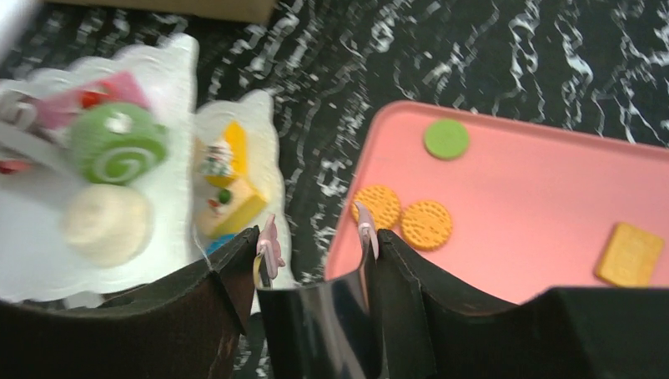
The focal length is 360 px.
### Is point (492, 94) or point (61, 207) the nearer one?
Point (61, 207).

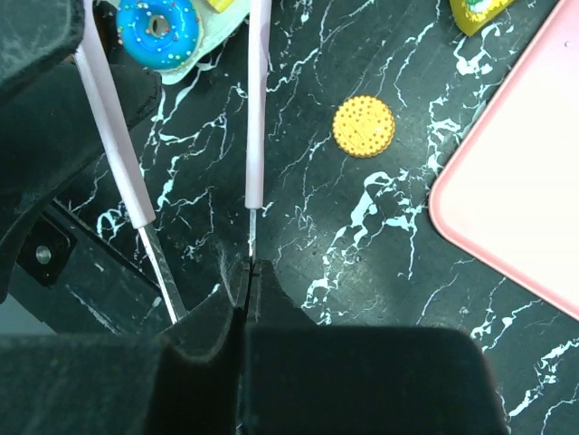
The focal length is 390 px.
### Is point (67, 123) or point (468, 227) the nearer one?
Point (67, 123).

